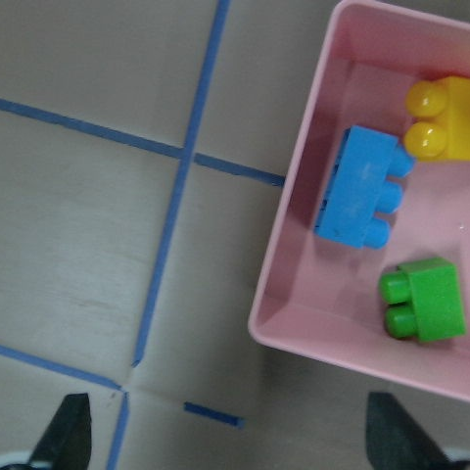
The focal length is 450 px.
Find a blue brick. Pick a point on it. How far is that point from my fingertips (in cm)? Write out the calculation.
Where the fingertips would meet: at (231, 399), depth ≈ 16.0 cm
Blue brick: at (360, 191), depth ≈ 37.2 cm
Ahead = object depth - fingertip depth = 37.2 - 16.0 = 21.2 cm
Right of the fingertips ≈ 12.2 cm
Down from the fingertips ≈ -9.5 cm
Distance = √(ahead² + right² + down²) = √(21.2² + 12.2² + (-9.5)²) = 26.2 cm
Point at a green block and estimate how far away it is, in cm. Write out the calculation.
Pixel: (421, 294)
Edges: (415, 262), (428, 341)
Size in pixels = √((428 - 415)² + (341 - 262)²) = 80 px
Physical size ≈ 6.7 cm
Distance = focal length × physical size / size in pixels = 450 × 6.7 / 80 = 37.7 cm
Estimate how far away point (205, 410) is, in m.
0.451
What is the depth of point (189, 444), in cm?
45.9
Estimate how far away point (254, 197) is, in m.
0.416
